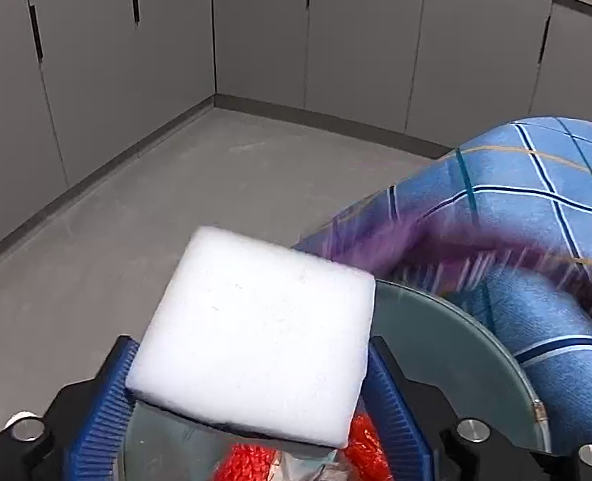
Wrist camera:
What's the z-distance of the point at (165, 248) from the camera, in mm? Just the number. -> 1174
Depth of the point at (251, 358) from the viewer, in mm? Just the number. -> 105
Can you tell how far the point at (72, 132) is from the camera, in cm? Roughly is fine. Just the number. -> 115
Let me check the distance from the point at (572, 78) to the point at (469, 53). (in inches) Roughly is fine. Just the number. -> 15
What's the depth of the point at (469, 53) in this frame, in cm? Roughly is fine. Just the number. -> 130
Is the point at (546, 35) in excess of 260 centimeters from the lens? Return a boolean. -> False
